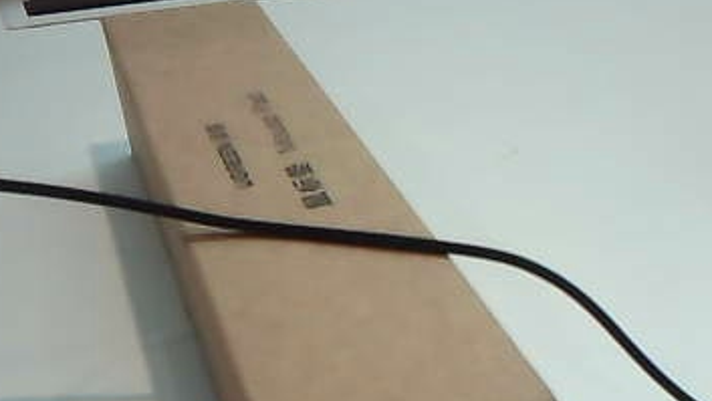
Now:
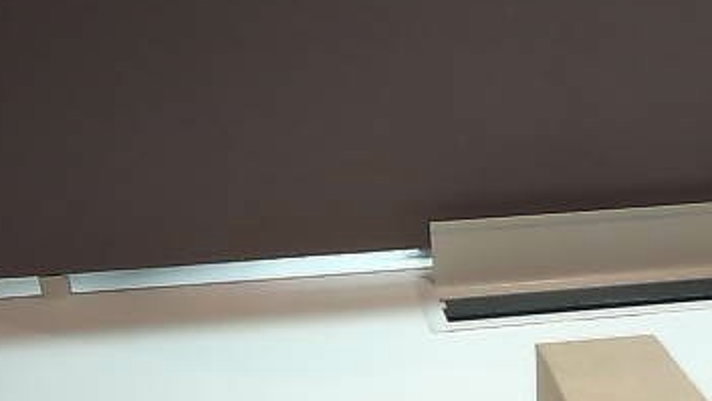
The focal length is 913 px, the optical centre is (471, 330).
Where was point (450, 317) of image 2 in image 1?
[32, 10]
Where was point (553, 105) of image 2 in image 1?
out of view
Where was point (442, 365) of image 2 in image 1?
[18, 67]
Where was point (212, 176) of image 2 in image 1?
out of view
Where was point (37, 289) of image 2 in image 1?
out of view
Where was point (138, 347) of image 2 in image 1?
out of view
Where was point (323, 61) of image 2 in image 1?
out of view
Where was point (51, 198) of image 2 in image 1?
out of view
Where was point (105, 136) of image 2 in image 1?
out of view
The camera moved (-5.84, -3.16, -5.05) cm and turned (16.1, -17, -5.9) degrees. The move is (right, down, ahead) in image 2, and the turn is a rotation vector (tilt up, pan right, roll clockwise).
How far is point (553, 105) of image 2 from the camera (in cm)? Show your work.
Match in image 1: out of view, so can't triangulate
Depth ≈ 77.8 cm
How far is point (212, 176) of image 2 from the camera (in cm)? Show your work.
Match in image 1: out of view, so can't triangulate
Depth ≈ 76.3 cm
